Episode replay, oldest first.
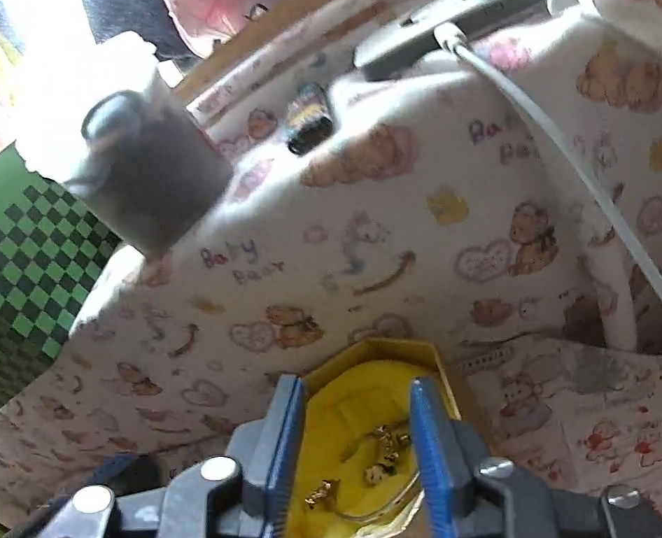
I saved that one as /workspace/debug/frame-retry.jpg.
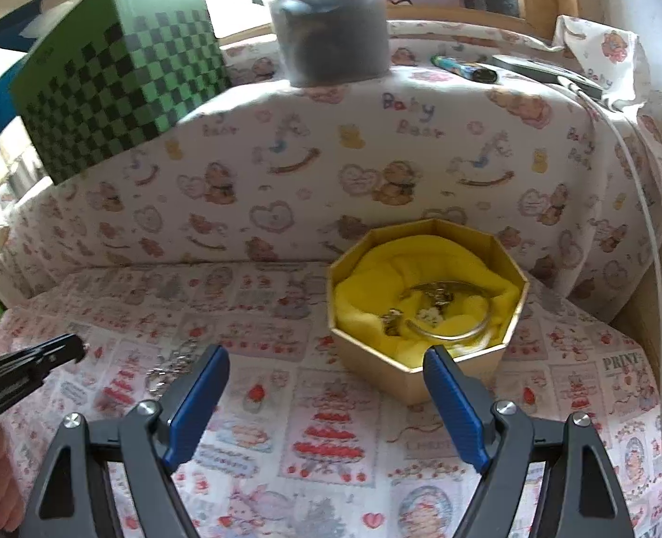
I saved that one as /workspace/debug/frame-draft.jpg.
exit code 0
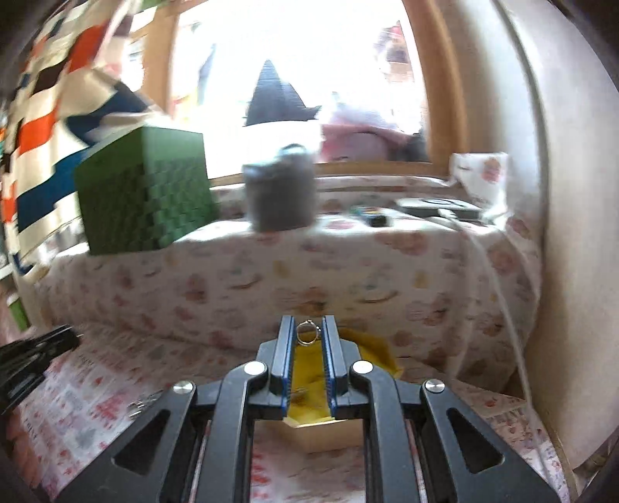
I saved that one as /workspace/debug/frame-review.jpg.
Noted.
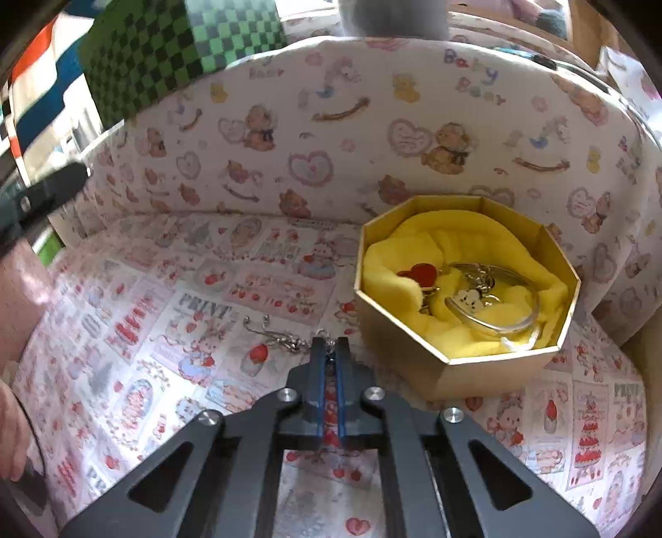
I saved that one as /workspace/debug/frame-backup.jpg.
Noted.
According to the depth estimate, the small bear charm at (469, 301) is twelve centimetres from the camera.
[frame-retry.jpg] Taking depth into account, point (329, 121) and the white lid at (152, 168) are nine centimetres apart.
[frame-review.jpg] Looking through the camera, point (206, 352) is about twenty-six centimetres away.
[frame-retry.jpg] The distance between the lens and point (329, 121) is eighteen centimetres.
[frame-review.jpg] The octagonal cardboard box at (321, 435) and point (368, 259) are fifteen centimetres apart.
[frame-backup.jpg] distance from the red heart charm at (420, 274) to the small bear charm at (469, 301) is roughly three centimetres
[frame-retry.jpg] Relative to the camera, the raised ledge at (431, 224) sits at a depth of eighteen centimetres.
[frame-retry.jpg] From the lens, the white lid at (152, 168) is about twenty centimetres away.
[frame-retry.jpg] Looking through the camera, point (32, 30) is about fifty-three centimetres away.
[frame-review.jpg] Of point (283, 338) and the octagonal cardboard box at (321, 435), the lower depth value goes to point (283, 338).
